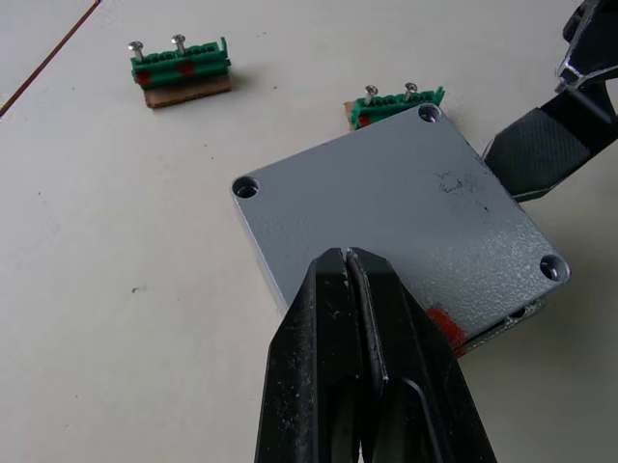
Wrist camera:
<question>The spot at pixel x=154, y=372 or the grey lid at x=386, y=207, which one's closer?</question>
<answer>The grey lid at x=386, y=207</answer>
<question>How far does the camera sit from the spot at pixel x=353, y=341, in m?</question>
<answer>About 0.063 m</answer>
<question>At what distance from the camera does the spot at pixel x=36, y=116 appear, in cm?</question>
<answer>About 18.7 cm</answer>
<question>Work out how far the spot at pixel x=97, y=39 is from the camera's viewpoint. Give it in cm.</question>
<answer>About 21.3 cm</answer>
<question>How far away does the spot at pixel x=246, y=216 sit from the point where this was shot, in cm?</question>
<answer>About 11.3 cm</answer>
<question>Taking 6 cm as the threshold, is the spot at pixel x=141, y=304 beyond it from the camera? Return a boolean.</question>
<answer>True</answer>
